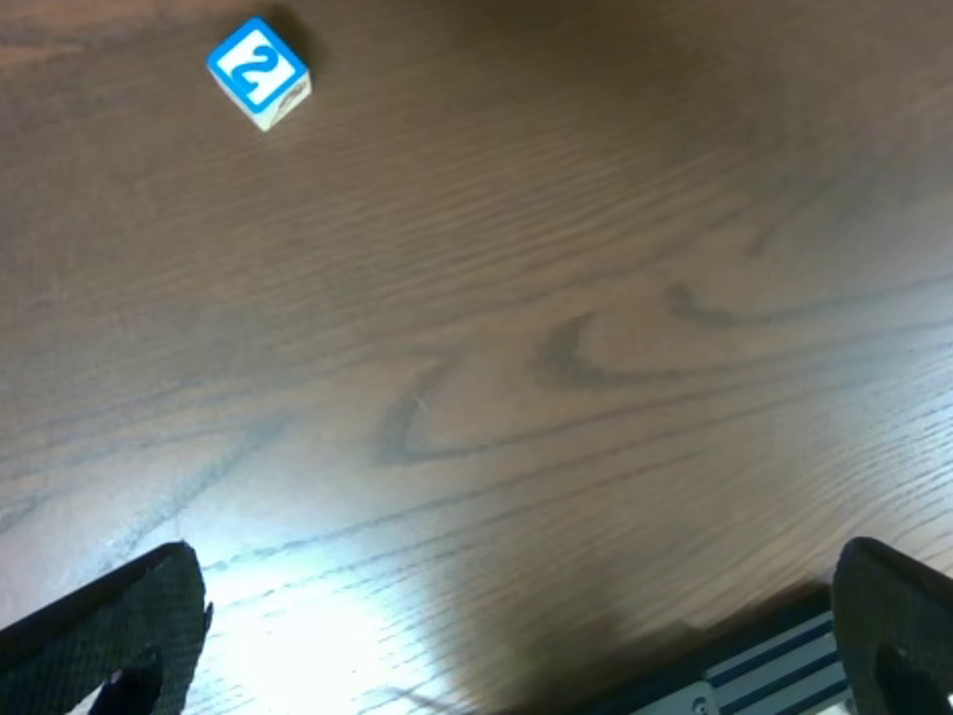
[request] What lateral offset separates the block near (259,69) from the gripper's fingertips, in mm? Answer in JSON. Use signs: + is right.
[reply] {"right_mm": -104}
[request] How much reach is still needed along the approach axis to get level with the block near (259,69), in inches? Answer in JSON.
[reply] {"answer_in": 8.6}
